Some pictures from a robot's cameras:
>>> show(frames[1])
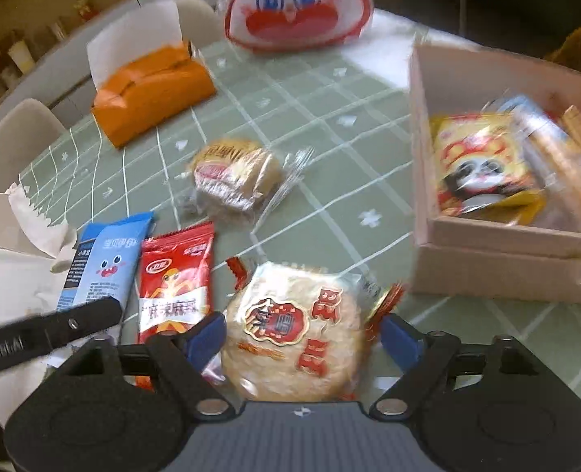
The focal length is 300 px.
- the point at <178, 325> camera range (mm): 174
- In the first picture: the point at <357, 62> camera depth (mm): 318
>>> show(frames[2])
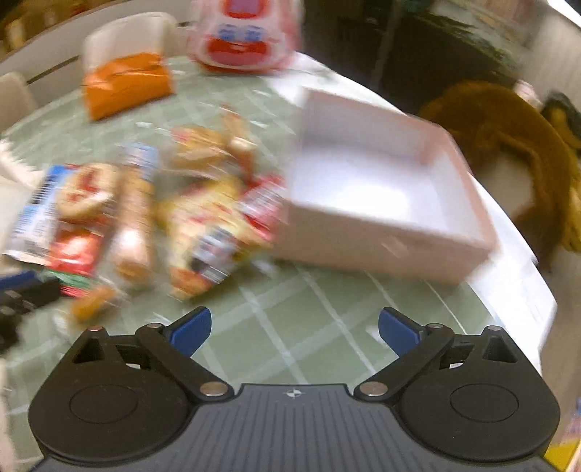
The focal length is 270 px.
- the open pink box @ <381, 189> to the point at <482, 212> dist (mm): 126
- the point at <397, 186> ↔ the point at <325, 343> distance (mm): 219
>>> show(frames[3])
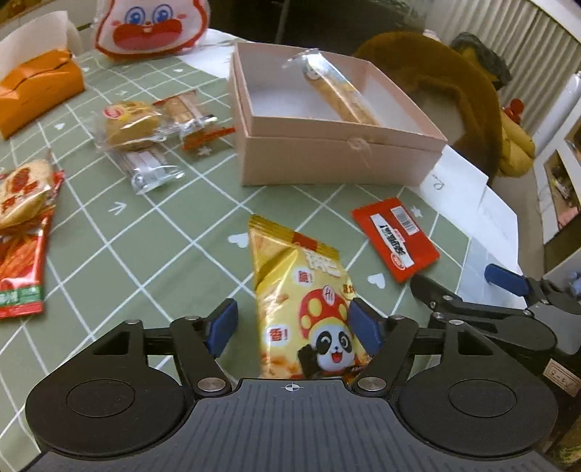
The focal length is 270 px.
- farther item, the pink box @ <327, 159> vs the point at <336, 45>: point at <336, 45>
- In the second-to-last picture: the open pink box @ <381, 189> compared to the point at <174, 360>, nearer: point at <174, 360>
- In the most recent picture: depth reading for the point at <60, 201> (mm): 174
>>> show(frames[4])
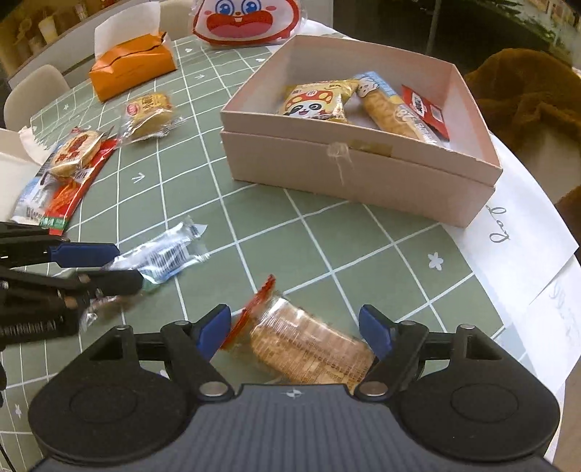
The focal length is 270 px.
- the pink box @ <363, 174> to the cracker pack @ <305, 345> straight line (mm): 118
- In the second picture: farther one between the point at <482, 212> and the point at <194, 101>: point at <194, 101>
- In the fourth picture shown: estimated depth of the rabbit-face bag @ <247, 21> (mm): 346
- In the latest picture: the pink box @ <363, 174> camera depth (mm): 175
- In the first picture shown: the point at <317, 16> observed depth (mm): 319
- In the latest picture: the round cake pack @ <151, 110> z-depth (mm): 241
